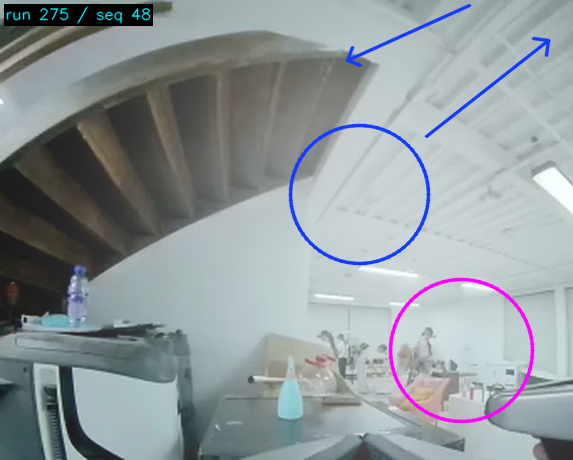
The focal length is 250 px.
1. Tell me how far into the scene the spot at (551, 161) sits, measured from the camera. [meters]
1.18 m
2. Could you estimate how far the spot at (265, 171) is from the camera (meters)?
2.32 m
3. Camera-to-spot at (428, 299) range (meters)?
4.46 m
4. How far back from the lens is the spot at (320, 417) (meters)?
0.68 m
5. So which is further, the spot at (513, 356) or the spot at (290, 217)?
the spot at (513, 356)
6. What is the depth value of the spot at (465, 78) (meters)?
1.31 m
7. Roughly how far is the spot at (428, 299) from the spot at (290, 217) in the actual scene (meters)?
3.82 m
